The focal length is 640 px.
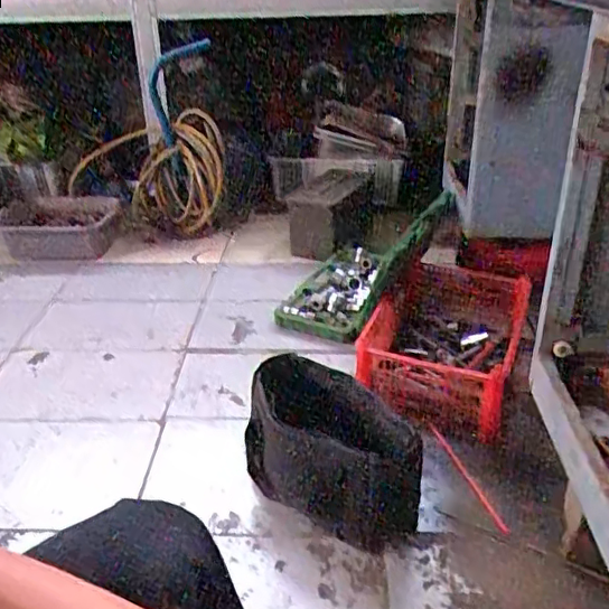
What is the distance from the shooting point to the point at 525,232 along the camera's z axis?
58.03 inches

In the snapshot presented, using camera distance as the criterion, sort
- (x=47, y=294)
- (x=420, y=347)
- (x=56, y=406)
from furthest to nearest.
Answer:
(x=47, y=294) > (x=420, y=347) > (x=56, y=406)

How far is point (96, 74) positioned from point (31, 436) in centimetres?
117.3

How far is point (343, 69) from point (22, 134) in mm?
1002

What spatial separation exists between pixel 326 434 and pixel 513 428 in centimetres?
31.6

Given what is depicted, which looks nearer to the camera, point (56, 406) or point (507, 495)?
point (507, 495)

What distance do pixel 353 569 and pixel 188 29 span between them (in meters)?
1.398

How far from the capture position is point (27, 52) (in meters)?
1.911

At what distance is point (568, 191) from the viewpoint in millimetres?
1062

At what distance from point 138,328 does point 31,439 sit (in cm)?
43.1

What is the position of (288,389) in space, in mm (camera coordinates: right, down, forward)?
(-26, 138, 1045)

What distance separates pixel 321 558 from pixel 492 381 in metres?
0.416

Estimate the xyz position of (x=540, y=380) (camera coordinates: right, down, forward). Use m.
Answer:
(0.378, 0.121, 1.027)

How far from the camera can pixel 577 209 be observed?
106.1 cm

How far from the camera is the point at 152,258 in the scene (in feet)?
5.856

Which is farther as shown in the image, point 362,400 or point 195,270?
point 195,270

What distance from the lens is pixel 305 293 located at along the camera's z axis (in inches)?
62.67

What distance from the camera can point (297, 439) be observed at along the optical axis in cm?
103.5

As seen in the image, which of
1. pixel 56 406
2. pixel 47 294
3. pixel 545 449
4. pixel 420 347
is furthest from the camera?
pixel 47 294

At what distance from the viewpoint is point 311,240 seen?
198.9 cm

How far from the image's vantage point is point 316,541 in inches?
40.28

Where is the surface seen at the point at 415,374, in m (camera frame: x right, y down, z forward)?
(0.215, 0.135, 1.238)
